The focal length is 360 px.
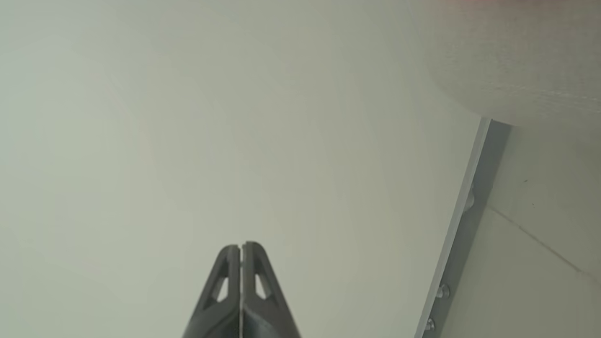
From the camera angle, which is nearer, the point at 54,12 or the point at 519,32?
the point at 519,32

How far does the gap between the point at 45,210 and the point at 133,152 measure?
0.631ft

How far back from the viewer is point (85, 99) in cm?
46.7

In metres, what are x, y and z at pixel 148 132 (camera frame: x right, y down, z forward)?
(-0.223, -0.054, 0.496)

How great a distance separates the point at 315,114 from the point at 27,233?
1.696ft

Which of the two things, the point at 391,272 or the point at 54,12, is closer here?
the point at 54,12

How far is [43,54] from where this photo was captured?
17.30 inches

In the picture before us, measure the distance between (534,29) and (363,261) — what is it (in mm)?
448

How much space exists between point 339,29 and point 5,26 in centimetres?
44.6

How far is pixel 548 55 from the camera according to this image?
0.765 ft

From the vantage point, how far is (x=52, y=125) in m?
0.473

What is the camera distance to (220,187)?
0.540 m

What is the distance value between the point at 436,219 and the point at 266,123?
1.064 feet

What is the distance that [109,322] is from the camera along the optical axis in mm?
633

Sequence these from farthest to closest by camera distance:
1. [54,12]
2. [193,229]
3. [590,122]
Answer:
[193,229]
[54,12]
[590,122]

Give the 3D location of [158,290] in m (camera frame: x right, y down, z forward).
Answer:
(-0.256, 0.220, 0.598)

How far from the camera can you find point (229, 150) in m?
0.521

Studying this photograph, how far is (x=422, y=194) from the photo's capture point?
592 mm

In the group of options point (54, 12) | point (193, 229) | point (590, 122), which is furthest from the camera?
point (193, 229)

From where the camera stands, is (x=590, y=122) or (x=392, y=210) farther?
(x=392, y=210)

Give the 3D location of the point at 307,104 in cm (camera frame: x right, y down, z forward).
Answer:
(0.7, -9.0, 51.1)

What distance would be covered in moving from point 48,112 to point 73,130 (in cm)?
4.3

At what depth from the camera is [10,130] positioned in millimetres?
466
